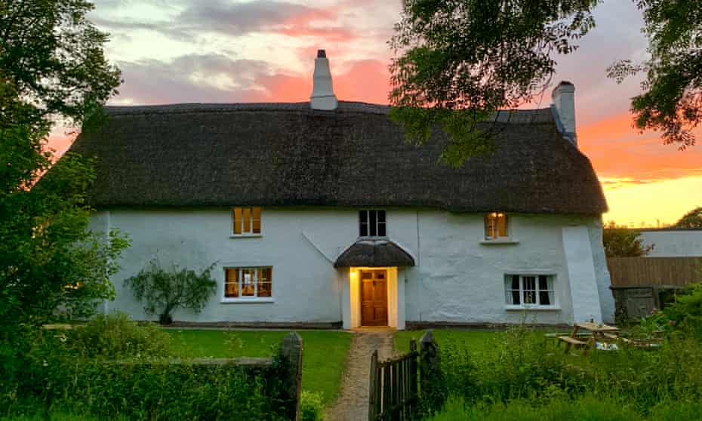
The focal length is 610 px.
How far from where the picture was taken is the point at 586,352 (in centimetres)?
1026

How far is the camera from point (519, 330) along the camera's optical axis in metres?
9.55

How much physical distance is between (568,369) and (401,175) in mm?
14717

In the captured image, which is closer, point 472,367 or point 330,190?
point 472,367

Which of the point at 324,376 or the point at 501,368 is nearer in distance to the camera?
the point at 501,368

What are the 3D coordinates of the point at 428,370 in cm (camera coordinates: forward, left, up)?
(845, -107, -223)

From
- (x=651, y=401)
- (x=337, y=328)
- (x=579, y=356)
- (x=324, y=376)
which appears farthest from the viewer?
(x=337, y=328)

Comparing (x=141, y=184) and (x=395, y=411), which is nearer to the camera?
(x=395, y=411)

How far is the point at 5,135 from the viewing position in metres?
8.29

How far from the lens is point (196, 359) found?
812 cm

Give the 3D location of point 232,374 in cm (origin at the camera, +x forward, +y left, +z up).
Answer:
(785, 153, -212)

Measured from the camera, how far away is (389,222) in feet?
72.8

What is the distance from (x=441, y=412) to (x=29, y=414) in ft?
16.4

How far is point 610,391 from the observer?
781cm

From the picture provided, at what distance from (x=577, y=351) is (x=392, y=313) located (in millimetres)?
11191

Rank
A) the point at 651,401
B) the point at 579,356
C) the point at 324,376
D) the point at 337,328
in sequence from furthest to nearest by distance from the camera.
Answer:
the point at 337,328 > the point at 324,376 > the point at 579,356 > the point at 651,401

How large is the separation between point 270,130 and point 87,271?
652 inches

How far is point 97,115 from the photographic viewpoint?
68.9ft

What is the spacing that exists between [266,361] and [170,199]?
15.3m

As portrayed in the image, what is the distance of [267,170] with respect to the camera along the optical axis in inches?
892

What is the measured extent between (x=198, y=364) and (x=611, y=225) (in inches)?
1707

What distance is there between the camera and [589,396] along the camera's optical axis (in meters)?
7.45

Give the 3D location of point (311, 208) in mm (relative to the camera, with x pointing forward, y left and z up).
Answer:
(22188, 1446, 69)
